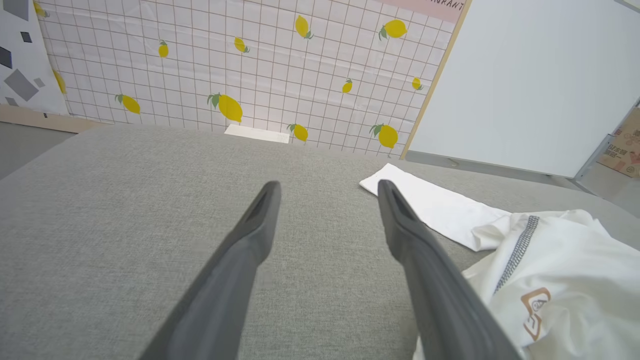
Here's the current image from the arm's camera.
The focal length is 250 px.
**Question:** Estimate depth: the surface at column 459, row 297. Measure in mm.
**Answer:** Looks like 57 millimetres.

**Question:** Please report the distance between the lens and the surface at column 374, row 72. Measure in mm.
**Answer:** Roughly 810 millimetres from the viewpoint.

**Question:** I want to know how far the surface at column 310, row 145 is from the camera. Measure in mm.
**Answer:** Around 946 millimetres.

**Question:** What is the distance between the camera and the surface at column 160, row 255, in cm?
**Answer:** Maybe 19.4 centimetres.

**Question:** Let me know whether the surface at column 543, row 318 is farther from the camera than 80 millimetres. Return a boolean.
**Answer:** true

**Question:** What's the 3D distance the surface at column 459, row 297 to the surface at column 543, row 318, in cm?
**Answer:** Somewhere around 18.0 centimetres.

